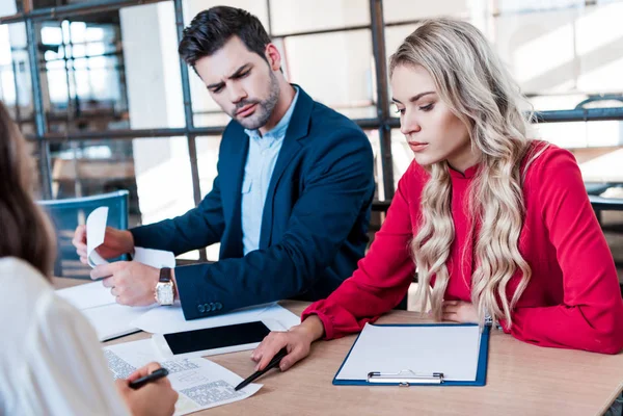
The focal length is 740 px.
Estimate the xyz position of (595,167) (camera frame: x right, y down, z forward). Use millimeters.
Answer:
(942, -133, 2451)

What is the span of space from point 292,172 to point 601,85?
1.05 metres

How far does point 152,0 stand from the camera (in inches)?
129

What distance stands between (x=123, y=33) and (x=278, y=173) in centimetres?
161

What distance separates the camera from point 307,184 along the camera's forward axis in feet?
7.00

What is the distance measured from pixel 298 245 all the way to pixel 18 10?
8.24 ft

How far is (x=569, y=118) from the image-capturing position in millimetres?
2457

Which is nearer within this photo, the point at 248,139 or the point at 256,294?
the point at 256,294

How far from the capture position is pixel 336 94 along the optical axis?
2.92 metres

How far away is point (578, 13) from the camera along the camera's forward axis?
240cm

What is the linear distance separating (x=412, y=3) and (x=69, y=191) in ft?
6.75

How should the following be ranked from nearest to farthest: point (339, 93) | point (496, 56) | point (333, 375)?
point (333, 375)
point (496, 56)
point (339, 93)

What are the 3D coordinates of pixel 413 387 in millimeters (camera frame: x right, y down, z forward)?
(179, 314, 1297)

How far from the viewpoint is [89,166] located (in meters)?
3.68

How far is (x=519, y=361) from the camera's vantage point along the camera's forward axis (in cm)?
138

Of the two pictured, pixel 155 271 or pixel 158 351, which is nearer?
pixel 158 351

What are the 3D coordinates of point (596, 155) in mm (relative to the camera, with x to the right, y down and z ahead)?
(940, -173, 2438)

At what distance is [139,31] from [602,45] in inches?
79.2

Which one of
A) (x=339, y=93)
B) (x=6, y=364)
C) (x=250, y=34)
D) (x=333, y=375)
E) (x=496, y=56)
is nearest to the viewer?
(x=6, y=364)

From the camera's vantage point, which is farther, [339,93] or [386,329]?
[339,93]

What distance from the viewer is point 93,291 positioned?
2.07 meters

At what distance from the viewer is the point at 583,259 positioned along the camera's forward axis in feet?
4.77

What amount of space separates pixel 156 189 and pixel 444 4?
63.6 inches
